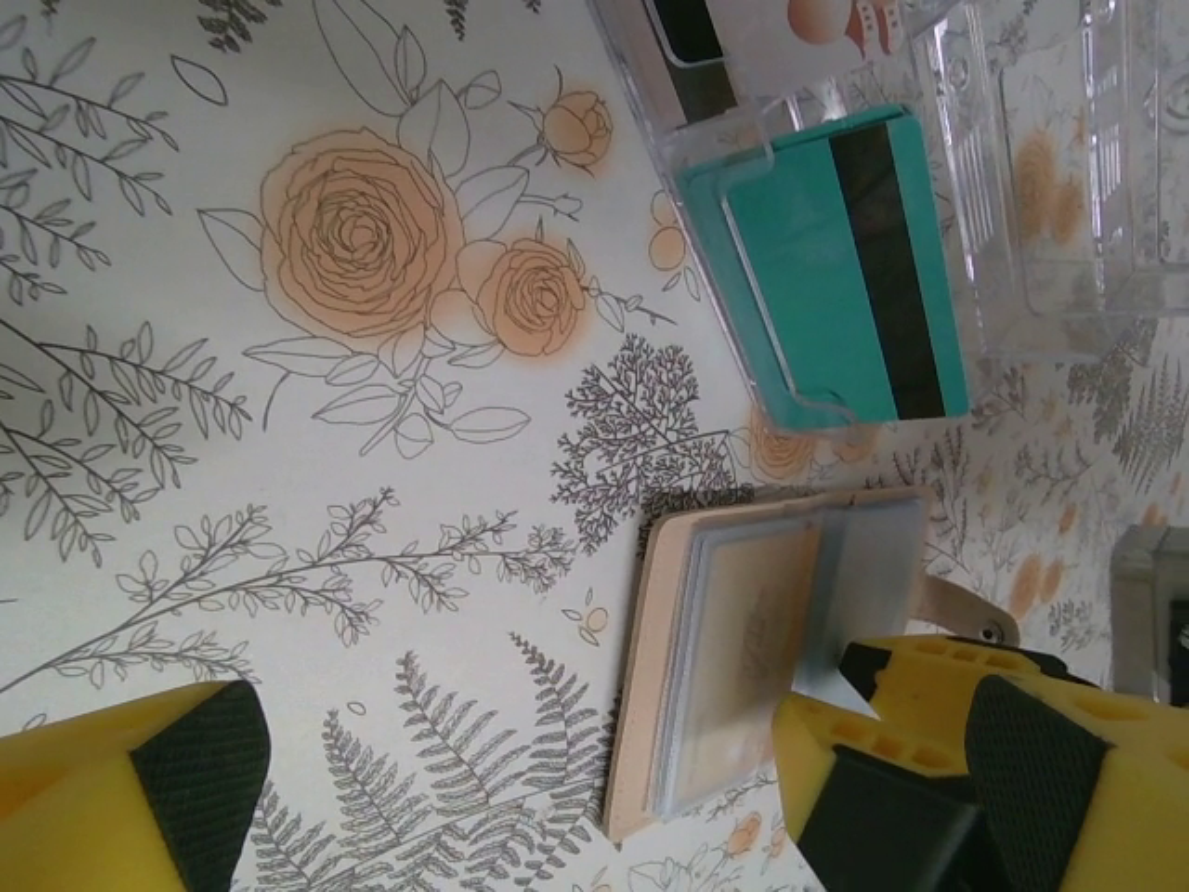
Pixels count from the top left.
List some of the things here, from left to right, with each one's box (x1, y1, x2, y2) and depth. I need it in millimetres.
clear plastic container: [591, 0, 1189, 418]; 334 mm
teal card: [678, 106, 968, 429]; 180 mm

